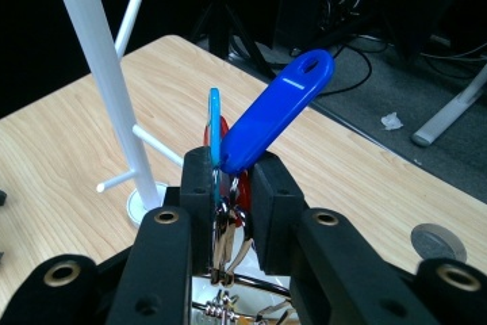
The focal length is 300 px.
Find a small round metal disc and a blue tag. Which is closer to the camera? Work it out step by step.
Small round metal disc: pixel (437, 241), depth ≈ 31.2 cm
Blue tag: pixel (277, 107), depth ≈ 9.1 cm
Comparison: 9.1 < 31.2
Answer: blue tag
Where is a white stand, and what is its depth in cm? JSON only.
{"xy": [107, 95], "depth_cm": 20.4}
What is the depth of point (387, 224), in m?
0.319
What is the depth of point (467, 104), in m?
1.253
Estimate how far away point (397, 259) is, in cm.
29.5
